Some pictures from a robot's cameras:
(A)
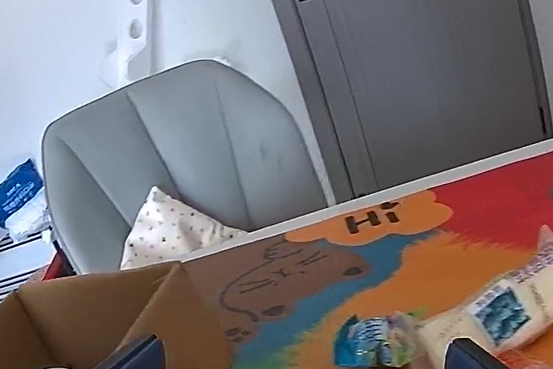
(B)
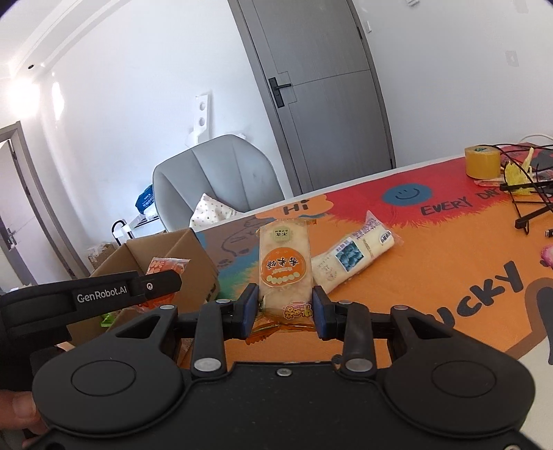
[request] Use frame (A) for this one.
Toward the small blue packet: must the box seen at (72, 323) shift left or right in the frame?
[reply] right
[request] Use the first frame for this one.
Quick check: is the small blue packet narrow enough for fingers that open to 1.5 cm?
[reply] no
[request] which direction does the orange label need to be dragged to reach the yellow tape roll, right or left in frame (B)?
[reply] right
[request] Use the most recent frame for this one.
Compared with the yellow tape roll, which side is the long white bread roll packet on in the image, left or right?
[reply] left
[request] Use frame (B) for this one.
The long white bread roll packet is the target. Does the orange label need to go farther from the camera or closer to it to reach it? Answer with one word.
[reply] farther
